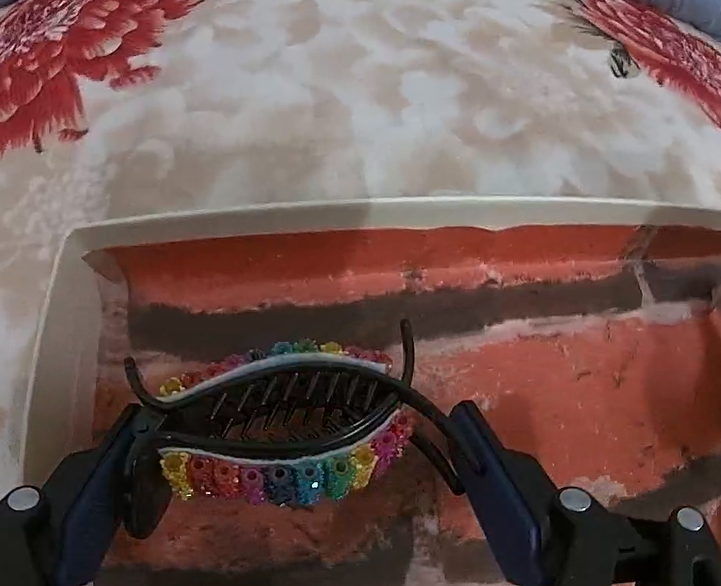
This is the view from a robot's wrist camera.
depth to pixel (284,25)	233 mm
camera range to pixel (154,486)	90 mm
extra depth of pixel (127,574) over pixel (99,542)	26 mm
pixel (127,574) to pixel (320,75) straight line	223 mm
